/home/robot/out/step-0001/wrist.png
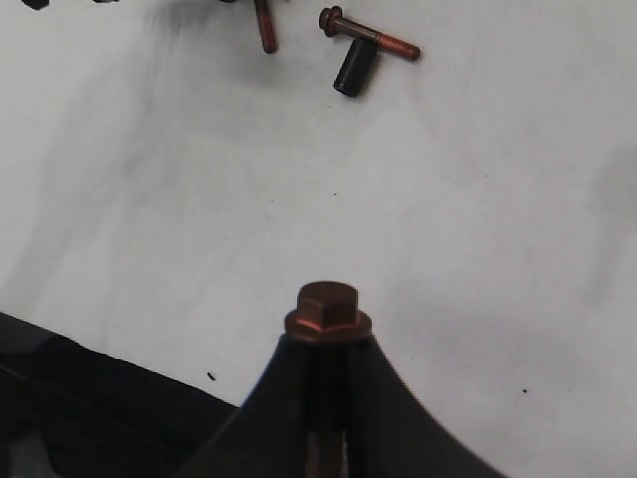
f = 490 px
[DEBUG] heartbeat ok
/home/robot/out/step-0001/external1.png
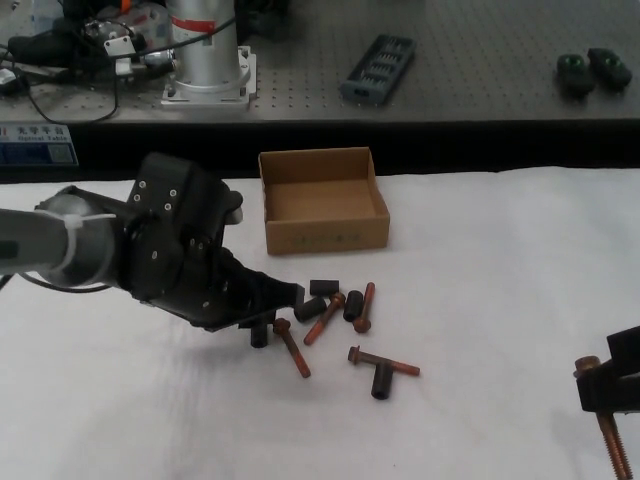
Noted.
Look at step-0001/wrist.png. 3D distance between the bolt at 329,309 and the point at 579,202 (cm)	22.3
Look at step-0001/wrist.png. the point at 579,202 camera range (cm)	27.4
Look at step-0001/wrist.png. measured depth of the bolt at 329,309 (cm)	10.3
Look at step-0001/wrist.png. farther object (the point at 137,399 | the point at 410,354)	point at 137,399
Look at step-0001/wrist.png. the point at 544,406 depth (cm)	27.2
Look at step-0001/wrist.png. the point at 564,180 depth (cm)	27.8
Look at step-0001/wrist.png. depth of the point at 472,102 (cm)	30.3
